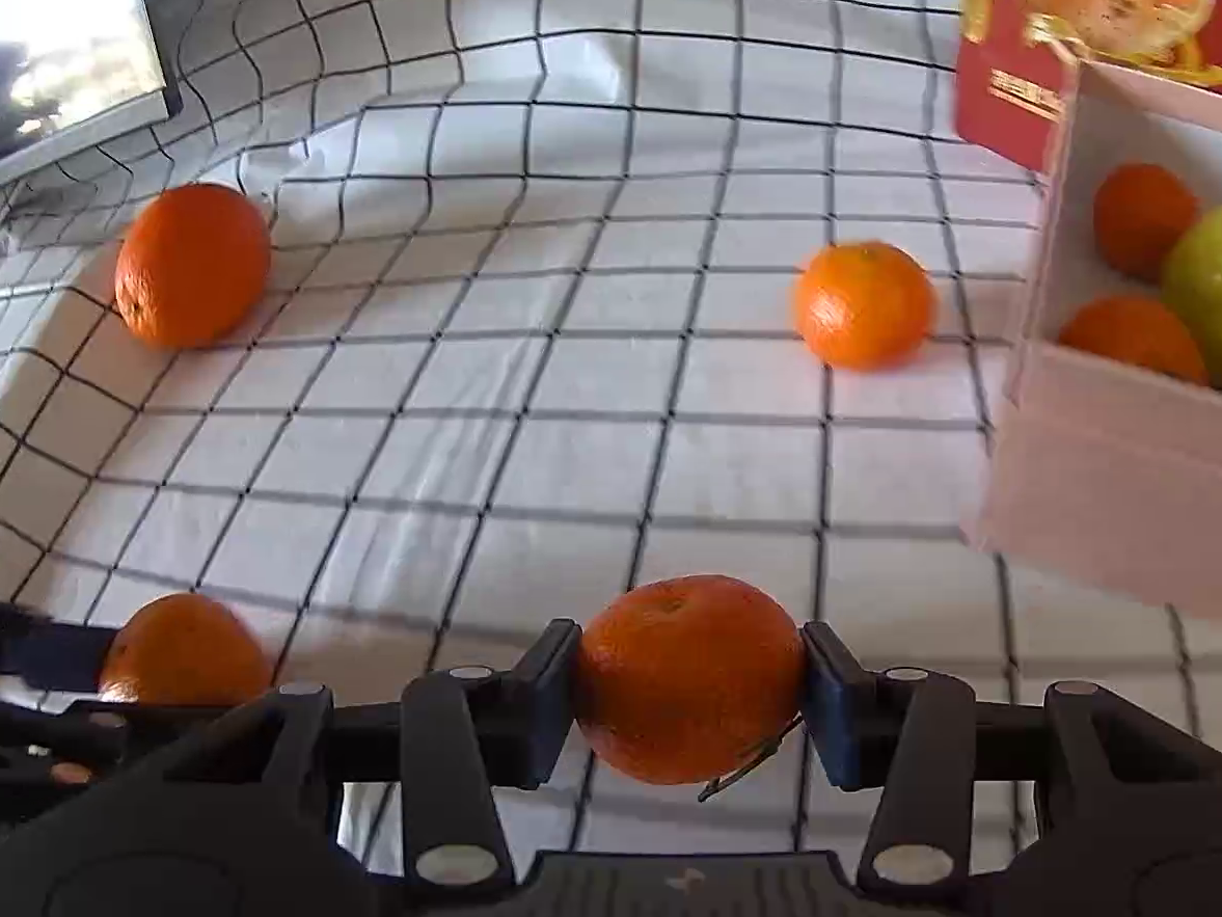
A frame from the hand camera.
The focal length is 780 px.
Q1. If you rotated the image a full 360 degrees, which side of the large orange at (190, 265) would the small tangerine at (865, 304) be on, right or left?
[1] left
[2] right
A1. 2

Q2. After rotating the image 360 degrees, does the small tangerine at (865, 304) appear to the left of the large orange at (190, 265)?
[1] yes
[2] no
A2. 2

